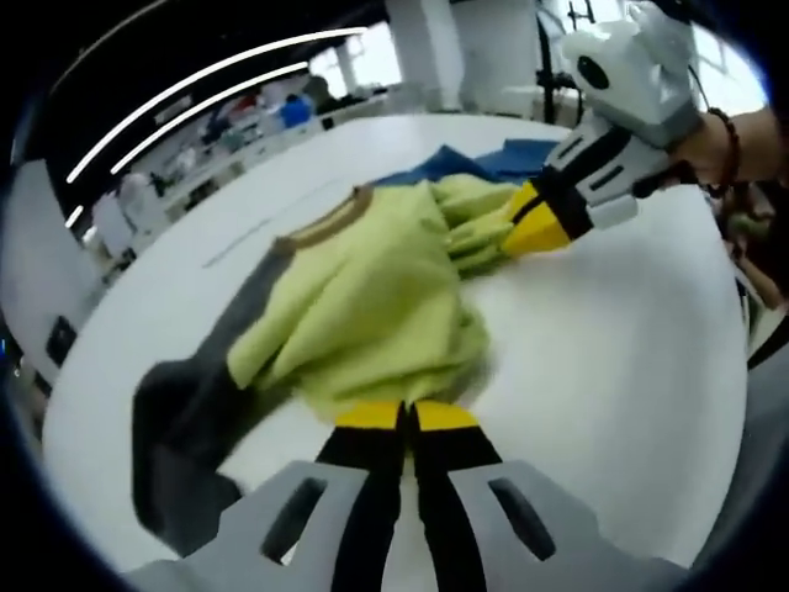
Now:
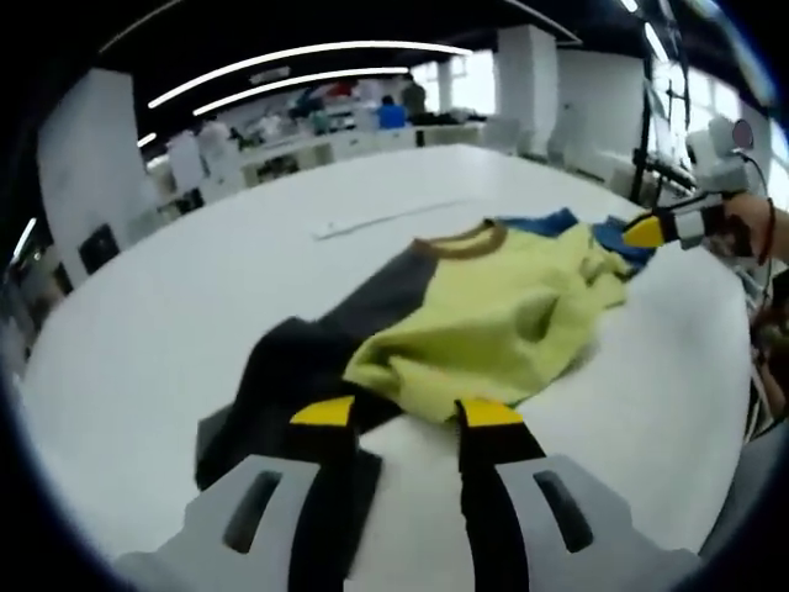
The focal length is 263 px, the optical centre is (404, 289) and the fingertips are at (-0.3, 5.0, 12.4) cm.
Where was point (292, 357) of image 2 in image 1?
[171, 399]
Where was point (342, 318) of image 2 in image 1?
[210, 346]
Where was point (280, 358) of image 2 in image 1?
[156, 404]
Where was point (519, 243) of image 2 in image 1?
[386, 201]
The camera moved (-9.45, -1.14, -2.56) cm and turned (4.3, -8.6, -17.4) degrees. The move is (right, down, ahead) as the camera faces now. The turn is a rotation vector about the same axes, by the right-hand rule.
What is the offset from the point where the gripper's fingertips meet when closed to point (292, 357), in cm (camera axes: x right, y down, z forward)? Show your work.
Match in image 1: (171, 399)
Lens distortion: too large to triangulate
Depth ≈ 16.3 cm
Right of the camera ≈ -7.6 cm
Down from the camera ≈ 4.6 cm
Offset = (right, down, depth) − fingertips = (-7.6, 4.6, 16.3) − (-0.3, 5.0, 12.4) = (-7.3, -0.4, 3.9) cm
Is that point where the fingertips would close? no
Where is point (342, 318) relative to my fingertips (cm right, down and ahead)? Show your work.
Match in image 1: (210, 346)
Lens distortion: too large to triangulate
Depth ≈ 22.6 cm
Right of the camera ≈ -5.5 cm
Down from the camera ≈ 2.6 cm
Offset = (right, down, depth) − fingertips = (-5.5, 2.6, 22.6) − (-0.3, 5.0, 12.4) = (-5.2, -2.4, 10.2) cm
Is that point where the fingertips would close? no
